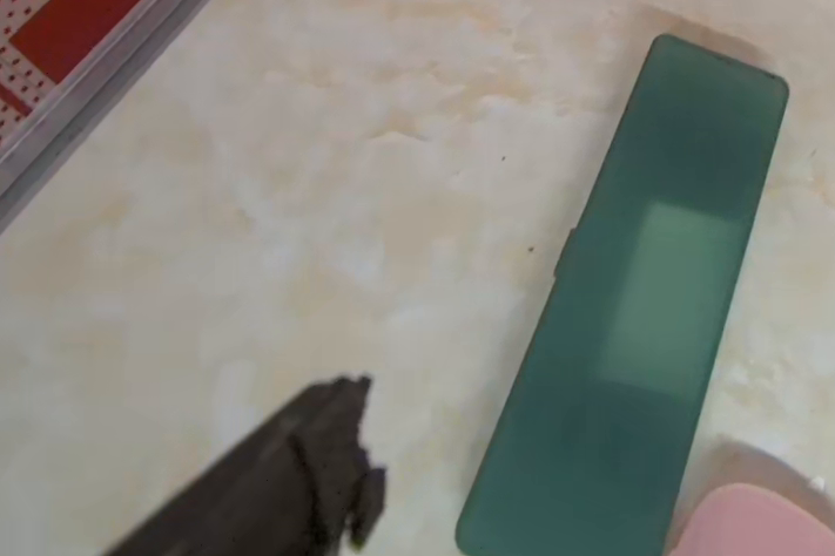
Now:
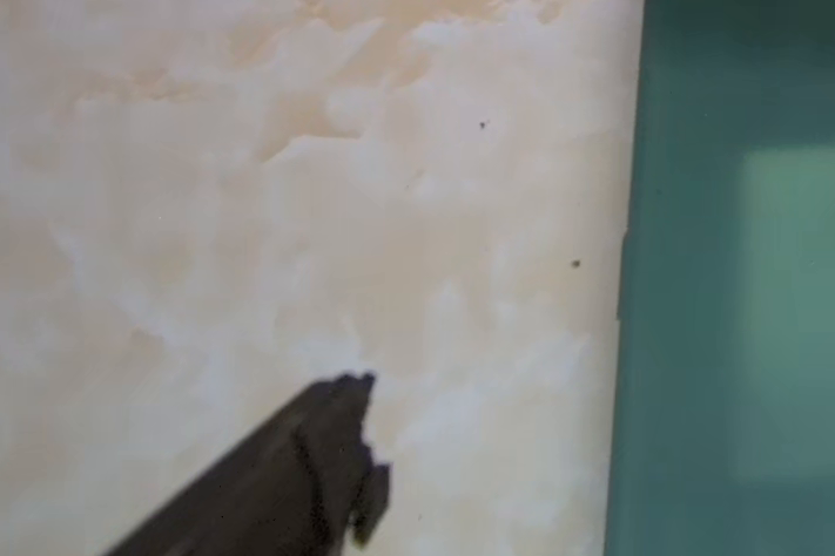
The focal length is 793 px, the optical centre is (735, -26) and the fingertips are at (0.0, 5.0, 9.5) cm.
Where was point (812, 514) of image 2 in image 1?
[627, 418]
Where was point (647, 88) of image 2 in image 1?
[613, 149]
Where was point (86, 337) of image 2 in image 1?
[205, 203]
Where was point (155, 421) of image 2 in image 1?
[228, 269]
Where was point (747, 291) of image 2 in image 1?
[631, 273]
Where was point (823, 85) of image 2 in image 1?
[700, 178]
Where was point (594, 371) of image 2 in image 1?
[523, 314]
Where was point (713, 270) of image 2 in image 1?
[617, 256]
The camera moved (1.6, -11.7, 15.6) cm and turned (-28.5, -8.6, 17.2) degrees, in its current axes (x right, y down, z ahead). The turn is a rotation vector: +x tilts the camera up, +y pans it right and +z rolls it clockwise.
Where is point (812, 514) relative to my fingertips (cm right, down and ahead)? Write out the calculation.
In image 1: (627, 418)
Lens distortion: small
With the camera's turn undone = (627, 418) rotated by (28.5, 8.6, -17.2) degrees = (817, -18)
Parallax in y = -18 - 514 = -532 px
Pixels from centre = -18 - (-26) = 8 px
Depth = (focal length · move down - pixels from centre · move ahead) / parallax = (793 · (-11.7) - 8 · 15.6) / (-532) = (-9278.1 - 124.8) / (-532) = -9402.9 / (-532) = 17.7 cm
Right of the camera ≈ 1.7 cm
Down from the camera ≈ 11.3 cm
Offset = (right, down, depth) - fingertips = (1.7, 11.3, 17.7) - (0.0, 5.0, 9.5) = (1.7, 6.3, 8.2) cm
Would closing now pinch that exact spot? no
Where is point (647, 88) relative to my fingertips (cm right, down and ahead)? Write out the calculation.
In image 1: (613, 149)
Lens distortion: small
With the camera's turn undone = (613, 149) rotated by (28.5, 8.6, -17.2) degrees = (730, -238)
Parallax in y = -238 - 88 = -326 px
Pixels from centre = -238 - (-26) = -212 px
Depth = (focal length · move down - pixels from centre · move ahead) / parallax = (793 · (-11.7) - (-212) · 15.6) / (-326) = (-9278.1 - (-3307.2)) / (-326) = -5970.9 / (-326) = 18.3 cm
Right of the camera = (x - centre x) · depth / focal length = (647 - 735) · 18.3 / 793 = -2.0 cm
Down from the camera = (y - centre y) · depth / focal length = (88 - (-26)) · 18.3 / 793 = 2.6 cm
Offset = (right, down, depth) - fingertips = (-2.0, 2.6, 18.3) - (0.0, 5.0, 9.5) = (-2.0, -2.4, 8.8) cm
Would closing now pinch that exact spot? no
